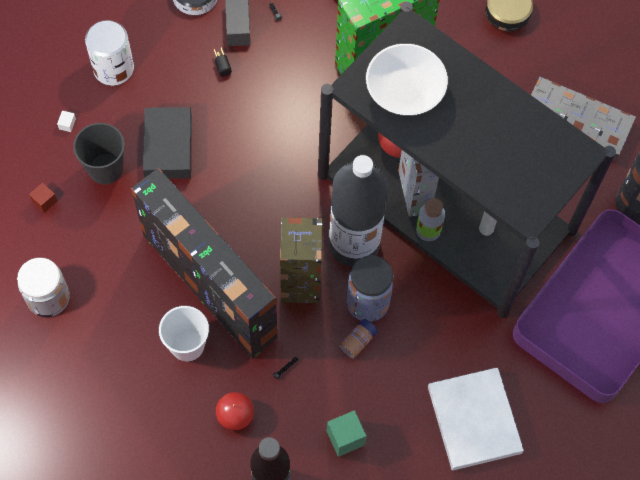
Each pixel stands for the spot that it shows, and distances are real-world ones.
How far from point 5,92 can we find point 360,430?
35.43 inches

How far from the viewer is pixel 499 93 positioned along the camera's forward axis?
6.875 feet

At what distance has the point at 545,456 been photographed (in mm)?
2188

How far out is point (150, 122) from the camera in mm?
2371

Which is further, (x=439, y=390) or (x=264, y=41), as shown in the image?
(x=264, y=41)

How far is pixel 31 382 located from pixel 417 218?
70.9 cm

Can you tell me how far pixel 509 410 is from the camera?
86.42 inches

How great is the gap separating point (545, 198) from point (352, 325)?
42.7 cm

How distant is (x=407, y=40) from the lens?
6.987 ft

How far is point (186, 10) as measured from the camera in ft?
8.154

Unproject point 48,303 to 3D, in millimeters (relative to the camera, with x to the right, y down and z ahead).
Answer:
(-445, 104, 2205)

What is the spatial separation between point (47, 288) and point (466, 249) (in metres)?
0.708

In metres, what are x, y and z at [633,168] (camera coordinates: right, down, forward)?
(0.522, -0.119, 2.241)

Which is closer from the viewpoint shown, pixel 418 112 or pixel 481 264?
pixel 418 112

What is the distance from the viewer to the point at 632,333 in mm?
2270

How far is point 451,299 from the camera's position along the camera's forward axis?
2291mm
